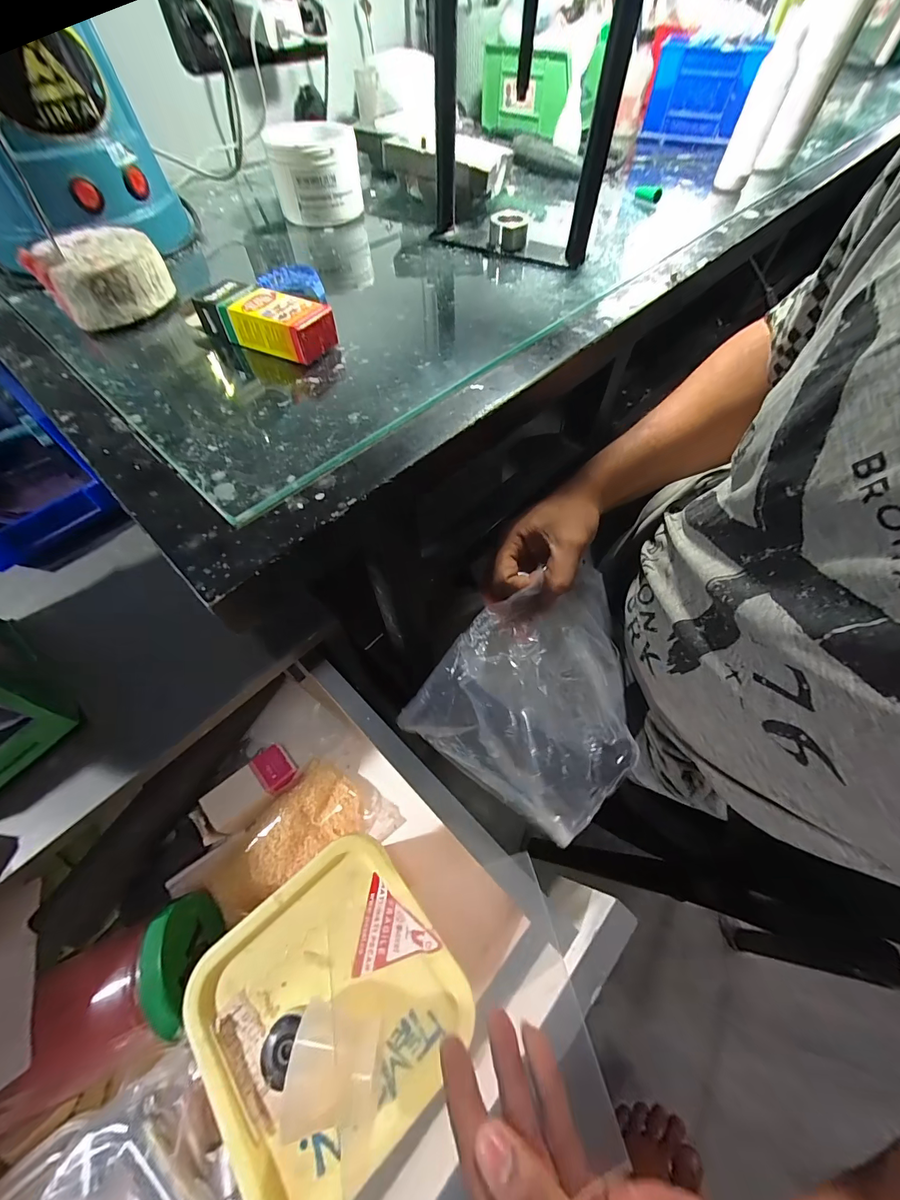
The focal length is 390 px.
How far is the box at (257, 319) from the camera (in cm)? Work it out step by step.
Opposite edges: (193, 303), (338, 340)
Actual span ≈ 11.2 cm
Span in the image = √((338 - 193)² + (340 - 303)²) = 150 px
Depth = focal length · actual span / span in the image = 390 · 11.2 / 150 = 29.1 cm
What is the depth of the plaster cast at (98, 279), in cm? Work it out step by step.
Opposite edges: (19, 253), (176, 296)
Actual span ≈ 13.3 cm
Span in the image = √((176 - 19)² + (296 - 253)²) = 163 px
Depth = focal length · actual span / span in the image = 390 · 13.3 / 163 = 31.8 cm
